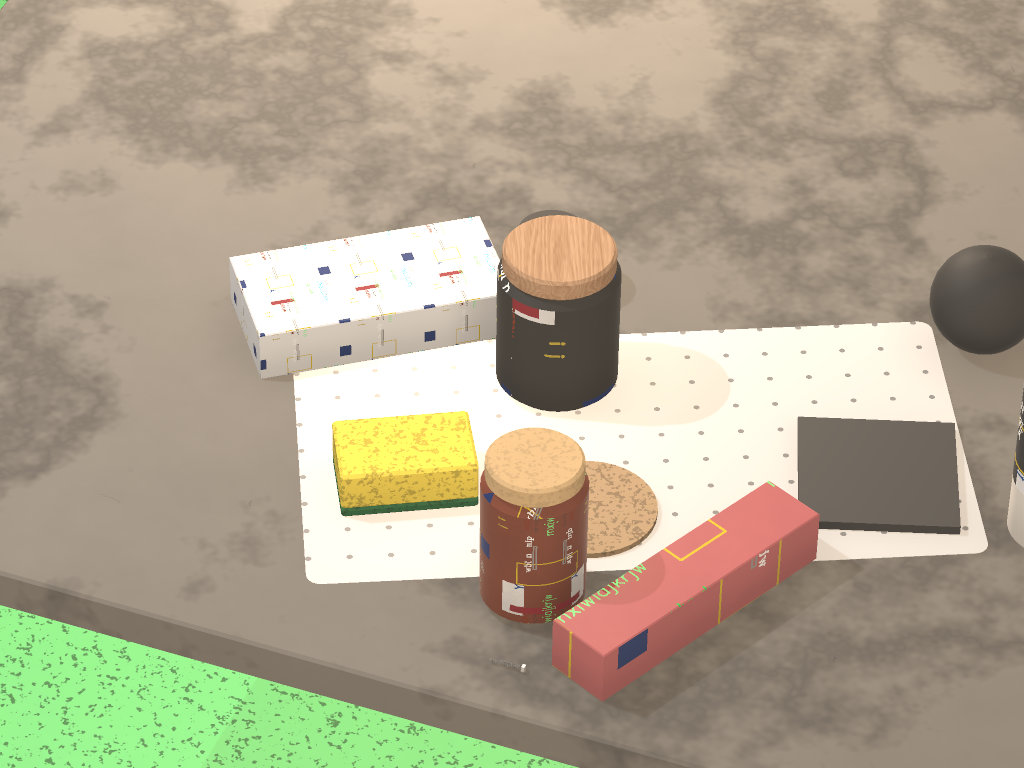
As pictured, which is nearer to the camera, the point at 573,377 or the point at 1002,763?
the point at 1002,763

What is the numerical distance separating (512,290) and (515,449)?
0.180 m

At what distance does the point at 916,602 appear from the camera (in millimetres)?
2429

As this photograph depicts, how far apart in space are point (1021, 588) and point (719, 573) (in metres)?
0.196

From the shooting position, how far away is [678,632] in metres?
2.381

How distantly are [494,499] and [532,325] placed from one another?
193 mm

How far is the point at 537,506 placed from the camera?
2.344 meters

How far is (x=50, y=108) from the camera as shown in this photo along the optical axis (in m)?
2.817

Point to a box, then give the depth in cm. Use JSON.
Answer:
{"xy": [366, 296], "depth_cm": 259.6}

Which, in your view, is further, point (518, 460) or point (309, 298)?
point (309, 298)

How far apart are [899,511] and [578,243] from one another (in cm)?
26.6

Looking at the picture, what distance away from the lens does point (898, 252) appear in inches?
106.26

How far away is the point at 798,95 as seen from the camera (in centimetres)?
284.0

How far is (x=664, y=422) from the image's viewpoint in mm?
2558

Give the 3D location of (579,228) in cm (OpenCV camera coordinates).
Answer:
(4.3, -10.0, 253.8)

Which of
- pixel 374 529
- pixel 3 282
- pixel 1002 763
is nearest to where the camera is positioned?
pixel 1002 763

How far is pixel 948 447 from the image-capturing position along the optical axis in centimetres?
253.2

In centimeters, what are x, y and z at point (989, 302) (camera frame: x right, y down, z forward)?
(31.0, -5.3, 256.6)
